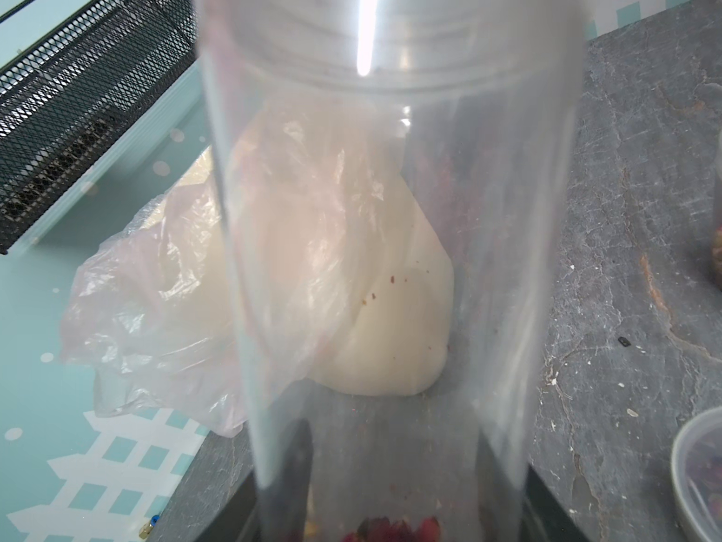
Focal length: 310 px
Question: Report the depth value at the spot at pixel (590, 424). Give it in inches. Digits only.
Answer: 8.7

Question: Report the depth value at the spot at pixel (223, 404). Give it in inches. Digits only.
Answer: 6.9

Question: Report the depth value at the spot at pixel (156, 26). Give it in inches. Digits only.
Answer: 19.2

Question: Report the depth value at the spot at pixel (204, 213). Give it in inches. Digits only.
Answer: 5.6

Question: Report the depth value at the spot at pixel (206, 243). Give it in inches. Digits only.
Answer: 5.5

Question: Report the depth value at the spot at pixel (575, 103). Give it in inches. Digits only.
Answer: 15.9

